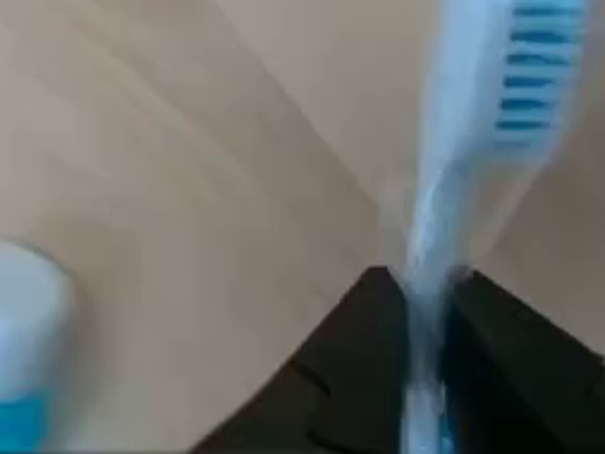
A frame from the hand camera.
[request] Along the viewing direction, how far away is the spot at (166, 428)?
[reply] 16cm.
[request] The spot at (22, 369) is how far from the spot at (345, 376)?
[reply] 10cm.
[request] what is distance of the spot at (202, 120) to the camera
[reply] 14cm.
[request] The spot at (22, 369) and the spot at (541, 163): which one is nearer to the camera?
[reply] The spot at (541, 163).
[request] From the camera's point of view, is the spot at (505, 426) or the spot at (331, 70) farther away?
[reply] The spot at (331, 70).
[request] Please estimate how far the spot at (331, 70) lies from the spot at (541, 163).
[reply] 4cm.
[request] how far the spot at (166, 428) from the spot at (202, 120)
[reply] 7cm.
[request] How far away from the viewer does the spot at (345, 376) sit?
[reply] 7cm.
